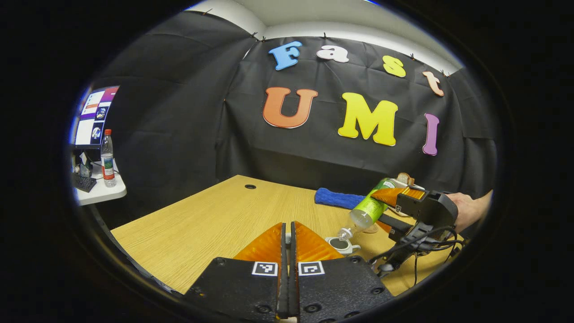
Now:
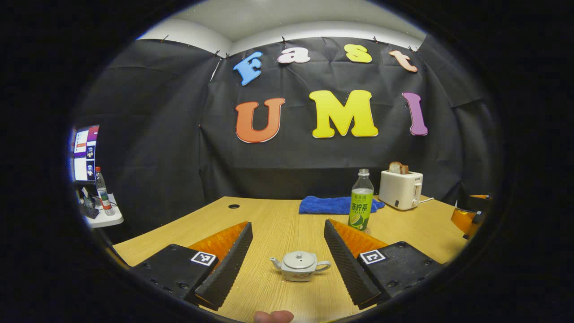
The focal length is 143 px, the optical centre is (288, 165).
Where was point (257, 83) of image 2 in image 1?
[292, 71]
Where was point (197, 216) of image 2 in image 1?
[213, 192]
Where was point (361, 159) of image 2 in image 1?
[375, 164]
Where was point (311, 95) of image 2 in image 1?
[344, 95]
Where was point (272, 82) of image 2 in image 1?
[307, 73]
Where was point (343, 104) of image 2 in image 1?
[371, 110]
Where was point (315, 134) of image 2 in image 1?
[339, 132]
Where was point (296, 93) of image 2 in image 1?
[329, 89]
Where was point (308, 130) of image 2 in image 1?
[335, 127]
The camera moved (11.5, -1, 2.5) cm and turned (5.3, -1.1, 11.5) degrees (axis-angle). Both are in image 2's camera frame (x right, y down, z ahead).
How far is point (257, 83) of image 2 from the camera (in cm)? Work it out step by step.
Same point in image 1: (292, 71)
Lens distortion: too large to triangulate
Depth: about 81.0 cm
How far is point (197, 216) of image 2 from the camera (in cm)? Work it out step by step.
Same point in image 1: (213, 192)
Lens distortion: too large to triangulate
Depth: about 44.8 cm
